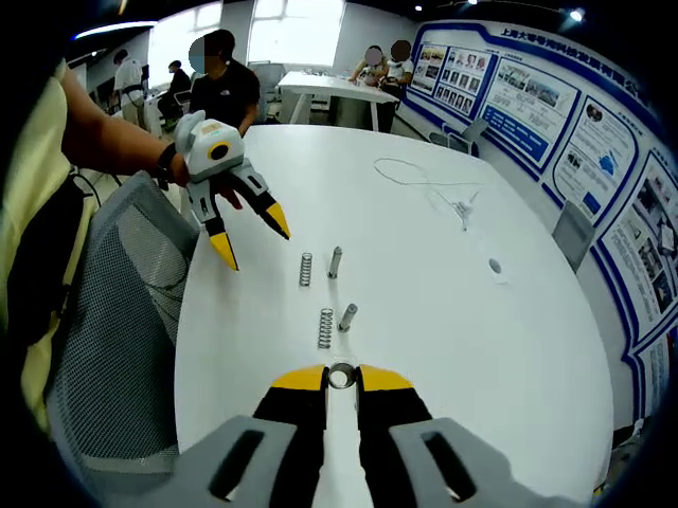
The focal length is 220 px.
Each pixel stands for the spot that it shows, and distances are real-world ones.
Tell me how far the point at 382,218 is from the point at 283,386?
1.319 ft

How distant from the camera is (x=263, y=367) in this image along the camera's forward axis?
23.5cm

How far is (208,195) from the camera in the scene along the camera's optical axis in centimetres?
23.1

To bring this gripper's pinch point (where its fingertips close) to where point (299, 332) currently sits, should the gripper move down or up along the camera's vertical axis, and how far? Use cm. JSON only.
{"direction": "down", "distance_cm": 2.8}

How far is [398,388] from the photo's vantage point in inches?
3.08

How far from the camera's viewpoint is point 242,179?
0.255 meters

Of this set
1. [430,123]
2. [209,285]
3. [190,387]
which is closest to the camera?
[190,387]

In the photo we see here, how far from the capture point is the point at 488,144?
1931 mm

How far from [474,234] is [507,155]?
218.3 cm

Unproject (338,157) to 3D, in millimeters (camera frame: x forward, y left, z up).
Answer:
(585, 13, 297)

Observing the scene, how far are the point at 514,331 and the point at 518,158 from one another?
89.61 inches

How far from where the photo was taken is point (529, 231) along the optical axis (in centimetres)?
58.4

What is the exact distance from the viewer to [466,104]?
2065 mm

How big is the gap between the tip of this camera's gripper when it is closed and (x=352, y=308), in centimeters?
11.7

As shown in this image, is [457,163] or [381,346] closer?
[381,346]

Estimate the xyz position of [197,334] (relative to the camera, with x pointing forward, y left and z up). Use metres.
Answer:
(0.238, 0.191, -0.096)

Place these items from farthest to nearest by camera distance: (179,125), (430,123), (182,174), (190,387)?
(430,123) → (182,174) → (190,387) → (179,125)

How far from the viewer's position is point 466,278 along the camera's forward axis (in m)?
0.382

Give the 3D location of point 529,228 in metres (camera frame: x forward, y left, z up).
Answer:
(0.602, -0.679, 0.124)

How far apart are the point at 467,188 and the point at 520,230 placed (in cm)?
23.3

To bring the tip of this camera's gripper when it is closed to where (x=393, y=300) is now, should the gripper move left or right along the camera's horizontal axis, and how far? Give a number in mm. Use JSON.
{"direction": "right", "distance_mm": 71}

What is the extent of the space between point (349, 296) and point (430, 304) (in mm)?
132

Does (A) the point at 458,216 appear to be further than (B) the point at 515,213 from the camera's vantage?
No

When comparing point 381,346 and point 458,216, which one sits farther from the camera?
point 458,216

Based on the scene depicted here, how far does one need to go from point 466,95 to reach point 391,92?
45.11 inches

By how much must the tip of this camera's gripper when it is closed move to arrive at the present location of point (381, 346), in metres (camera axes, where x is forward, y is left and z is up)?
(0.153, -0.047, -0.050)

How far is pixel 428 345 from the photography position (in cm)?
28.8
